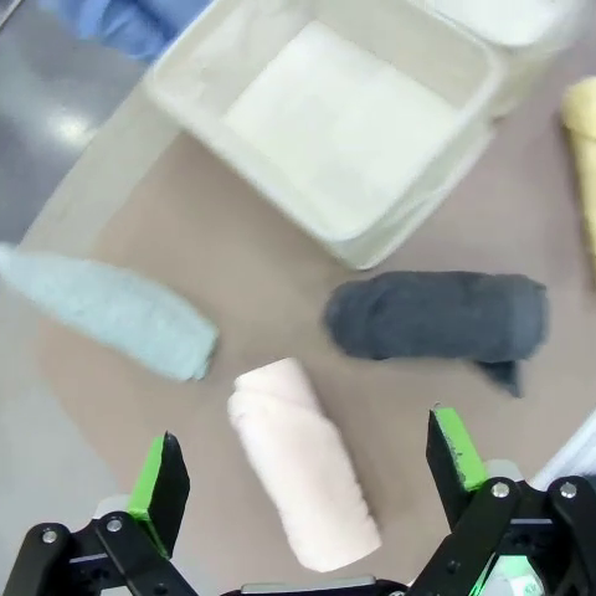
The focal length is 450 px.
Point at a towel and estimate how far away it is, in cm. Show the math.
Pixel: (294, 447)
Opposite edges: (263, 485), (343, 446)
Size in the image = √((343 - 263)² + (485 - 446)²) = 89 px
Physical size ≈ 8.7 cm
Depth = focal length · physical size / size in the image = 450 · 8.7 / 89 = 44.0 cm
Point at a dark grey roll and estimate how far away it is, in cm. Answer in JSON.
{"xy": [484, 319], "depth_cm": 35.1}
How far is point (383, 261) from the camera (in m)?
0.457
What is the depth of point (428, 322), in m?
0.372
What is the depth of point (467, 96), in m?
0.388
